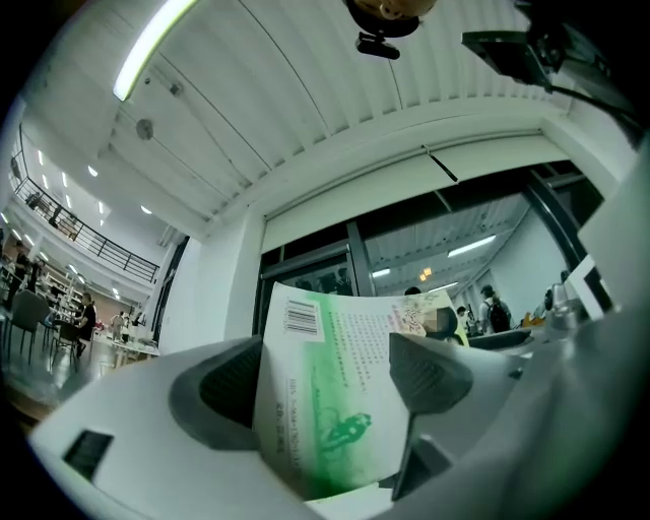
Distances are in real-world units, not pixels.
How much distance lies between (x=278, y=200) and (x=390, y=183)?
1054mm

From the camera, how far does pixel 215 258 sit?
140.5 centimetres

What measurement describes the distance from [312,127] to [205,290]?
1810 millimetres

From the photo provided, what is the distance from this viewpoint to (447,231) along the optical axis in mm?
2462

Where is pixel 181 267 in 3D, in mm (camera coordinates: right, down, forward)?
(-2544, 100, 2152)

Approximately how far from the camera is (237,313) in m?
1.014

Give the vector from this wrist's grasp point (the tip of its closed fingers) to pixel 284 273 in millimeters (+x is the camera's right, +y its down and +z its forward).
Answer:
(-325, 43, 1116)

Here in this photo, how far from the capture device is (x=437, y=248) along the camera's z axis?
9.459ft

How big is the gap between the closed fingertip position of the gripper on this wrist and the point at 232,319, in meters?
1.139

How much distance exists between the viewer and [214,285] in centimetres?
118.0

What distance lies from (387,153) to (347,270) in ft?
3.444

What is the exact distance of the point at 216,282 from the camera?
1182mm

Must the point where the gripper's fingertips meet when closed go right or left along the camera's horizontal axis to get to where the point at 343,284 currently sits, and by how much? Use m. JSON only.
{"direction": "right", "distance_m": 0.120}

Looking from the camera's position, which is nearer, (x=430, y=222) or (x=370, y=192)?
(x=370, y=192)

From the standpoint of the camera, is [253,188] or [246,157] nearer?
[246,157]

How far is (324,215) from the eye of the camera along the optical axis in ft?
3.896

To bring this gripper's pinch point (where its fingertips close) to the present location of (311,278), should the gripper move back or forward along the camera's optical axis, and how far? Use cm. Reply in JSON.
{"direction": "forward", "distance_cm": 98.8}

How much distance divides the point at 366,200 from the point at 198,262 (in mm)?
2109

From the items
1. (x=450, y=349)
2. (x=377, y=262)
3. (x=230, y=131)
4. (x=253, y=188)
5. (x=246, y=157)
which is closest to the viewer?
(x=450, y=349)

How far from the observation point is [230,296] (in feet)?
3.322

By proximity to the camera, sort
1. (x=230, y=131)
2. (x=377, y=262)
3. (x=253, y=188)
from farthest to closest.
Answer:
(x=377, y=262), (x=253, y=188), (x=230, y=131)

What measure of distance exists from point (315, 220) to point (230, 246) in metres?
0.860

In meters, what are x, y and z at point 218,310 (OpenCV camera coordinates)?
(-0.794, 0.367, 1.001)

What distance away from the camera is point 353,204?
109.7cm

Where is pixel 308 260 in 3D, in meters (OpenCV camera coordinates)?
(-0.114, -0.011, 1.121)

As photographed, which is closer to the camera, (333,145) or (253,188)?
(333,145)

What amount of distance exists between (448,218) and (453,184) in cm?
190.5
